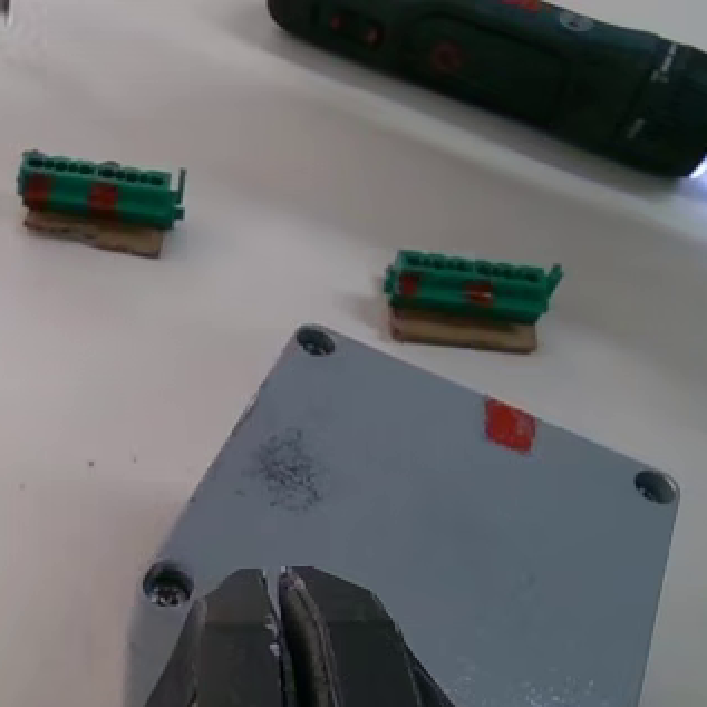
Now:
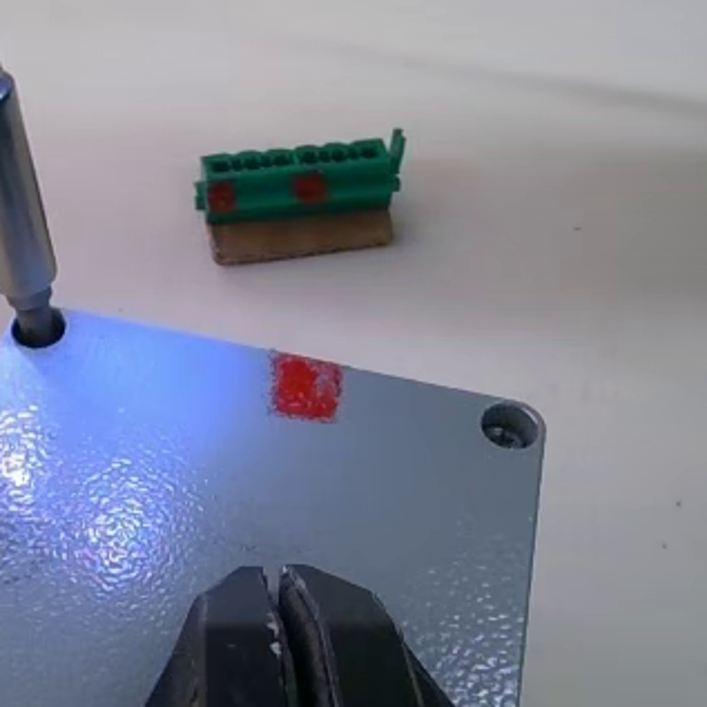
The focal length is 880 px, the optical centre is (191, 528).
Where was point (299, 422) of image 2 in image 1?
[504, 450]
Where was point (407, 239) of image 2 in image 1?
[544, 352]
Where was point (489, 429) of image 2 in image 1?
[639, 487]
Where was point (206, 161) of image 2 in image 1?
[402, 254]
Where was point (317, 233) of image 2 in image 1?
[478, 330]
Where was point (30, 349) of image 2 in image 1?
[309, 352]
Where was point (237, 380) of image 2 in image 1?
[458, 410]
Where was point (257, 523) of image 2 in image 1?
[468, 509]
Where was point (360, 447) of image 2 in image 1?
[544, 476]
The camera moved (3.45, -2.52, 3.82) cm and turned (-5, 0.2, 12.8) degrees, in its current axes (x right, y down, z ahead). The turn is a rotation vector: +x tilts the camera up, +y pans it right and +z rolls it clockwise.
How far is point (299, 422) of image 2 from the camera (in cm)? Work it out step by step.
Match in image 1: (504, 450)
Lens distortion: small
Corrected for the turn = (504, 450) rotated by (5, -0.2, -12.8) degrees = (471, 304)
Parallax in x = 471 - 299 = 172 px
Pixels from centre = 471 - 191 = 280 px
Depth = (focal length * move right - pixels from centre * move ahead) / parallax = (880 * 3.45 - 280 * 3.82) / 172 = (3036 - 1069.6) / 172 = 1966.4 / 172 = 11.4 cm
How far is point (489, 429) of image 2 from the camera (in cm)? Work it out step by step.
Match in image 1: (639, 487)
Lens distortion: small
Corrected for the turn = (639, 487) rotated by (5, -0.2, -12.8) degrees = (612, 311)
Parallax in x = 612 - 489 = 123 px
Pixels from centre = 612 - 191 = 421 px
Depth = (focal length * move right - pixels from centre * move ahead) / parallax = (880 * 3.45 - 421 * 3.82) / 123 = (3036 - 1608.22) / 123 = 1427.78 / 123 = 11.6 cm
